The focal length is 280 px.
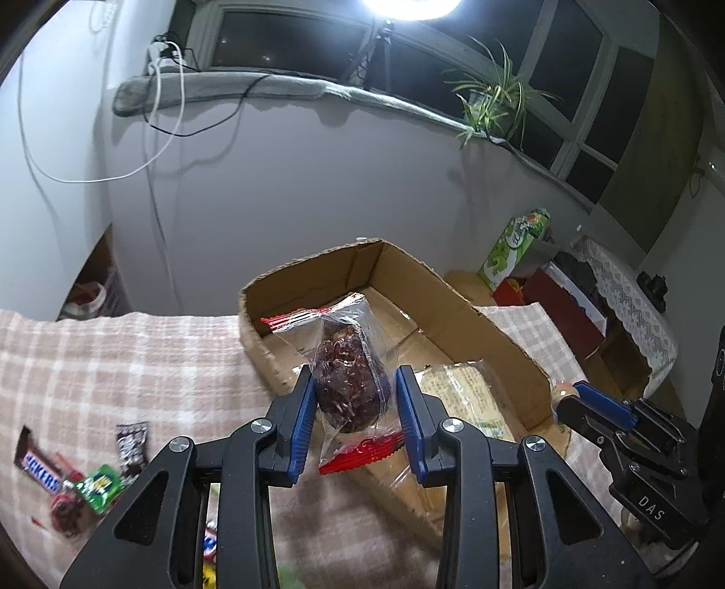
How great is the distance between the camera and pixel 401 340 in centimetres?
26.4

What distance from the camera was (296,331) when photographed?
0.109m

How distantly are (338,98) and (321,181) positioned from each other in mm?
183

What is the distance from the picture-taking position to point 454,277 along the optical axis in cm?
86.8

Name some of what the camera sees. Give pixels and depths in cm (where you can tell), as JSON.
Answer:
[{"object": "dark wrapper", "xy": [132, 446]}, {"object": "clear packet", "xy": [346, 386]}, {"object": "cardboard box", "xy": [458, 300], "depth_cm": 24.5}, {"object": "small green packet", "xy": [102, 488]}, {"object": "green carton", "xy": [514, 246], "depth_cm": 76.2}]

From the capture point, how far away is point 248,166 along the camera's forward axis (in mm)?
481

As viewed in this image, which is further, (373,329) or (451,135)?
(451,135)

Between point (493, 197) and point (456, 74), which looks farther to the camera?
point (493, 197)

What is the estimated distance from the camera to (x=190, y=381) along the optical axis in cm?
18.0

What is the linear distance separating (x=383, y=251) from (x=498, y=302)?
0.682 meters

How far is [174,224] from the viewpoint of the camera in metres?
0.511

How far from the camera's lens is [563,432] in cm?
16.7

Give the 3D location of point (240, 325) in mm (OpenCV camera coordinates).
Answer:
(-83, 17, 186)

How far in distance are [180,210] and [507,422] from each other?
0.662 metres

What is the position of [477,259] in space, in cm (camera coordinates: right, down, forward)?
(40.4, -14.0, 86.7)

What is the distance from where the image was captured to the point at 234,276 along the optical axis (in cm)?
66.3

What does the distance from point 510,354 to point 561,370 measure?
0.178 metres

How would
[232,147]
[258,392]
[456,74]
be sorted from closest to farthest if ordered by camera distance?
[258,392]
[232,147]
[456,74]
